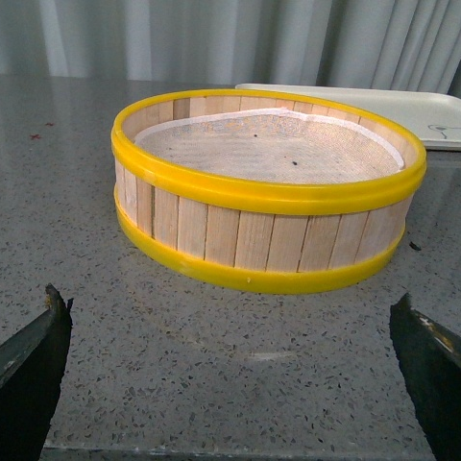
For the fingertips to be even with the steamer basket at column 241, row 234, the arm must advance 0.101 meters.
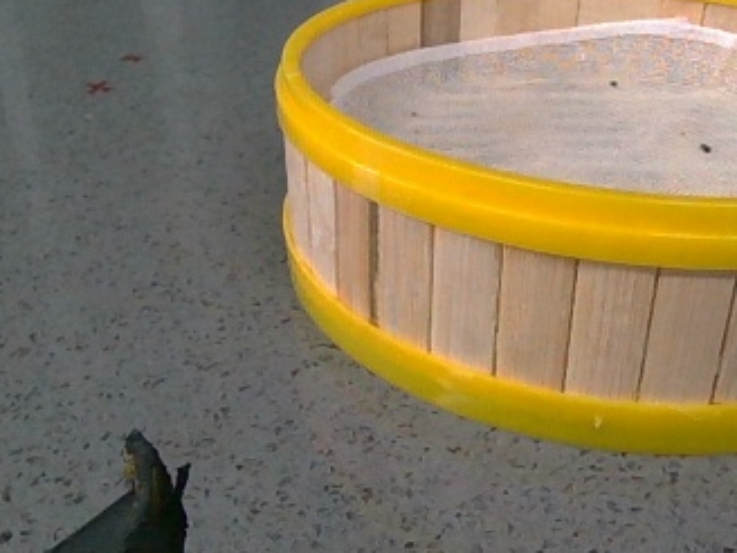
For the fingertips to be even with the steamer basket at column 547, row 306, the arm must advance 0.104 meters.
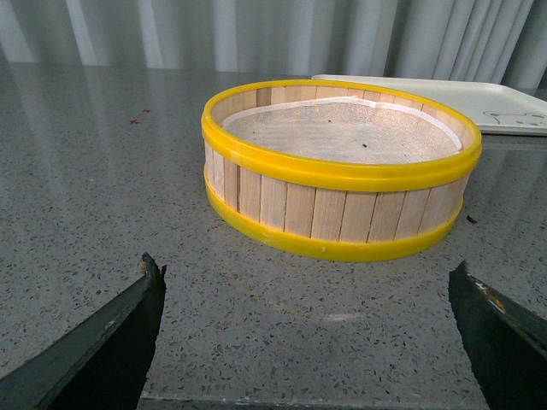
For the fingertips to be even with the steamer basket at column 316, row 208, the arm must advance 0.102 meters.
